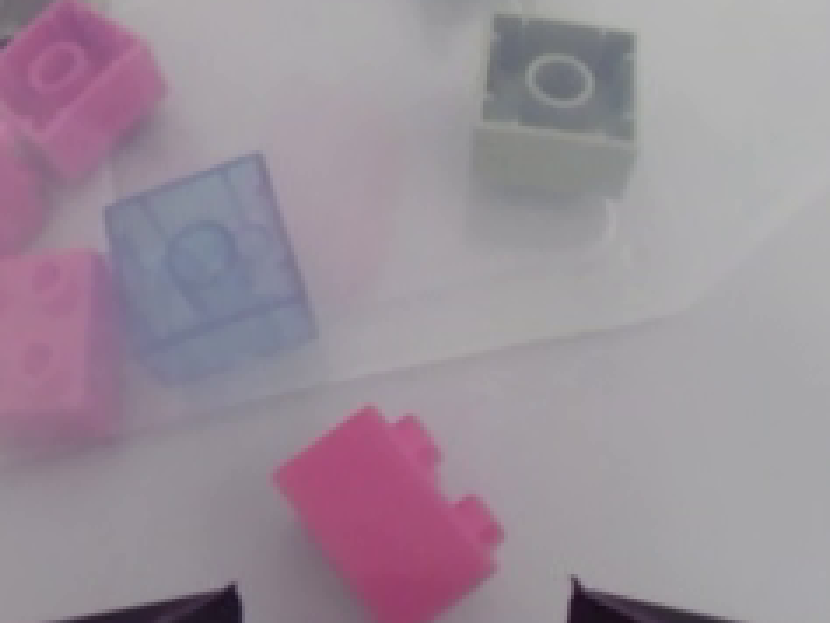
How wide do my fingers need to spread to hold the pink brick, in centimeters? Reply in plain English.
In reality, the pink brick is 1.9 centimeters wide.

What would a ruler say the pink brick is, lengthwise, in centimeters? Reply in plain English.
Measured end to end, the pink brick is approximately 3.0 centimeters.

